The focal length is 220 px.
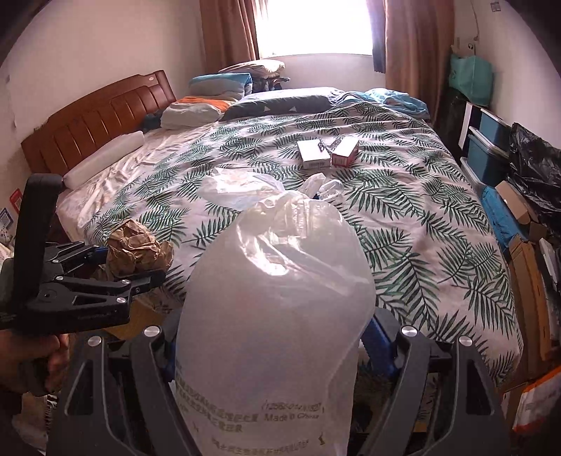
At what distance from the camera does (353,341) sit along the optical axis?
68 mm

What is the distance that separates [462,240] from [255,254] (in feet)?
1.243

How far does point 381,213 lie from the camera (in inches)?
13.60

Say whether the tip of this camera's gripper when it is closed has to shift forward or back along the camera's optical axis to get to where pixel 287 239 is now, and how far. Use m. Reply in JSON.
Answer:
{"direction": "back", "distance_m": 0.050}

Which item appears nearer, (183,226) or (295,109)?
(183,226)

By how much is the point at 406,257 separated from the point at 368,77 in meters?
2.084

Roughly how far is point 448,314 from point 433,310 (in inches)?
1.04

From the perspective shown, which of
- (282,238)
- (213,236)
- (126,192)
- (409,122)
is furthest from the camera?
(409,122)

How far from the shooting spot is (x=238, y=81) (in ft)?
4.051

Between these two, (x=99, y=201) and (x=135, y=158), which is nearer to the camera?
(x=99, y=201)

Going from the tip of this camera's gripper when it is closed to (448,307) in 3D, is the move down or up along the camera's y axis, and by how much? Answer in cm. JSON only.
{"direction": "down", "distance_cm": 5.9}

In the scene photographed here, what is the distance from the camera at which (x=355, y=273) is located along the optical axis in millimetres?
79

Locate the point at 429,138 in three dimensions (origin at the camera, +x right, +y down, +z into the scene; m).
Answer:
(0.581, -0.361, 0.616)

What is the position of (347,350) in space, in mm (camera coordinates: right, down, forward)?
(25, 41, 65)

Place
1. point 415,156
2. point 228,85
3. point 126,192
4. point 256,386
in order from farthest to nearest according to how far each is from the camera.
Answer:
point 228,85, point 126,192, point 415,156, point 256,386

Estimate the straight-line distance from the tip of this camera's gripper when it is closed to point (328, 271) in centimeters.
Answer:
6.2

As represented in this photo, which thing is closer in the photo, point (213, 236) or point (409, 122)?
point (213, 236)

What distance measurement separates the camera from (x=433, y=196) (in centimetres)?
36.4

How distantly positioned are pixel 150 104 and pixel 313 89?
1.417 m

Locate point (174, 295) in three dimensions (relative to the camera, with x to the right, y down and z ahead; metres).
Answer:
(-0.162, 0.097, 0.302)

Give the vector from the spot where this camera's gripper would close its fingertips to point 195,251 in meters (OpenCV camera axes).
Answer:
(-0.137, -0.007, 0.210)

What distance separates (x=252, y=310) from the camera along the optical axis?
0.061 meters

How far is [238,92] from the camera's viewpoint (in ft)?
4.218

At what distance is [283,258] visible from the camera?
0.073 meters

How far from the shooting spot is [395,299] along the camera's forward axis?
0.228 meters

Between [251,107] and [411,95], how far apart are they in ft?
4.798

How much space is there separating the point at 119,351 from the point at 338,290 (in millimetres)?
89
